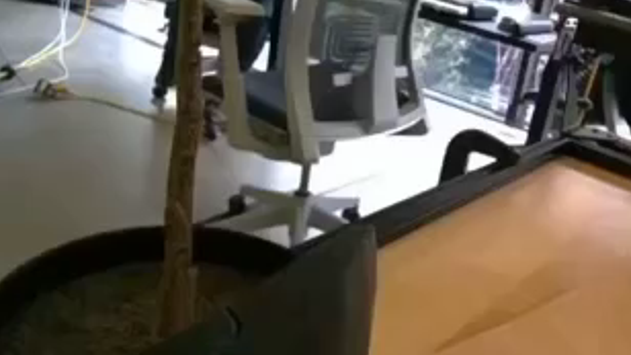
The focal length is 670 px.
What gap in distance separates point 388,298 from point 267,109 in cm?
135.4

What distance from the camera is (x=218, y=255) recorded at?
12.16 inches

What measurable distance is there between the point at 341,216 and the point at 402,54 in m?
0.705

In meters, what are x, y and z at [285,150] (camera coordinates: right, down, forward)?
(-0.068, -0.070, 1.756)

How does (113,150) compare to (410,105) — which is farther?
(113,150)

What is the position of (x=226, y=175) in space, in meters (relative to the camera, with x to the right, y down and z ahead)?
(-0.319, -0.011, 2.626)

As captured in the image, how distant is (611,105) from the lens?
2.637m

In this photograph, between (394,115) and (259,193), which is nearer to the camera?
(394,115)

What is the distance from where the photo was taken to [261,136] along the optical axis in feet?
5.841

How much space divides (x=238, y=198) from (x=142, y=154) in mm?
565

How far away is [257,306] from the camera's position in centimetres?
7.9

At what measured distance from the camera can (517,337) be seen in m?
0.396

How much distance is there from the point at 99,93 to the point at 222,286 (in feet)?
10.670

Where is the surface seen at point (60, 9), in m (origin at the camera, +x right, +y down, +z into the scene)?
(-1.614, -1.099, 4.661)

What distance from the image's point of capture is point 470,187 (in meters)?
0.629

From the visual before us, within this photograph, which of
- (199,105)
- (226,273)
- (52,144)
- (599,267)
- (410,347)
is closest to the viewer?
(199,105)

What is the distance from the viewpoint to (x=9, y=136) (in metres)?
2.812

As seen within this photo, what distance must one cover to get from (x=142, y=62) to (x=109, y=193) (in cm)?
161.9

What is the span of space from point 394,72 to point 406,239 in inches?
53.44

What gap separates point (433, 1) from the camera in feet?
7.157

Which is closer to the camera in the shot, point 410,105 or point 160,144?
point 410,105

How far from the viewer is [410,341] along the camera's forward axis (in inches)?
16.20

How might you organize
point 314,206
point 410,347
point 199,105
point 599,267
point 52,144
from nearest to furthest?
point 199,105 < point 410,347 < point 599,267 < point 314,206 < point 52,144
